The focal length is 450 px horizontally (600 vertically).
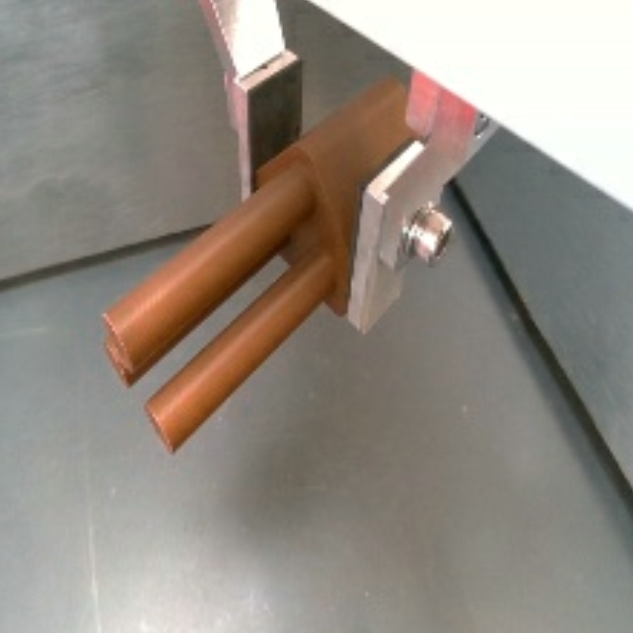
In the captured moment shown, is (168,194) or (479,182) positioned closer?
(168,194)

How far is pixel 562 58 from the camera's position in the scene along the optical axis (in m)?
0.07

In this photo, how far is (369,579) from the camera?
0.20 m

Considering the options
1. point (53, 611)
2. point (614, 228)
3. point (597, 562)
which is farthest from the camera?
point (614, 228)

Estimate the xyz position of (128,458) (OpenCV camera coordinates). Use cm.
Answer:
(-9.5, 5.4, 21.9)

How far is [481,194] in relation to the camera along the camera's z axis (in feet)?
0.97

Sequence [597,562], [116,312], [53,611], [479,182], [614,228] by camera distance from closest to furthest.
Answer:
[116,312], [53,611], [597,562], [614,228], [479,182]

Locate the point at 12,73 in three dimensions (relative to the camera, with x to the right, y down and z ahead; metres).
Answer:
(-0.166, -0.100, 0.239)

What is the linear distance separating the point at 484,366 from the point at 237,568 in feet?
0.51

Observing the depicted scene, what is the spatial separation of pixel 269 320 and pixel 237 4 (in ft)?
0.22

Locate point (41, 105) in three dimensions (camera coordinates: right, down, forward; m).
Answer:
(-0.154, -0.089, 0.245)

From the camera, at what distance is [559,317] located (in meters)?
0.25

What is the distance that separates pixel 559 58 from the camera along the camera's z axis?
0.213 feet

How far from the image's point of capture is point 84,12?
0.24m

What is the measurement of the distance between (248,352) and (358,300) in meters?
0.03

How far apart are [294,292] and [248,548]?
0.385ft

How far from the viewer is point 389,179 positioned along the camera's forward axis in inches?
4.40

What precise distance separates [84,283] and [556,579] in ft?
0.91

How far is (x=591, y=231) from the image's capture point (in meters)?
0.25

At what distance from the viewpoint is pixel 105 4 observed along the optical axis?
0.808 ft

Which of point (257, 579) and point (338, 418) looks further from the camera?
point (338, 418)

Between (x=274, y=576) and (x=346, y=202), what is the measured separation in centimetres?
13.5

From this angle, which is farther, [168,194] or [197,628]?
[168,194]
